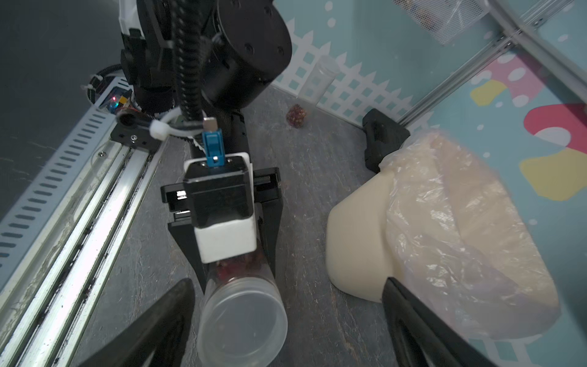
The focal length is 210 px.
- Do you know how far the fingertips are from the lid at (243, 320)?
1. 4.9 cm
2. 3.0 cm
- 1
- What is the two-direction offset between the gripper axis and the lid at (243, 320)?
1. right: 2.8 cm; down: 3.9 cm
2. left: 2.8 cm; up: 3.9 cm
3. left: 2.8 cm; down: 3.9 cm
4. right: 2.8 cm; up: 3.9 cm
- 3
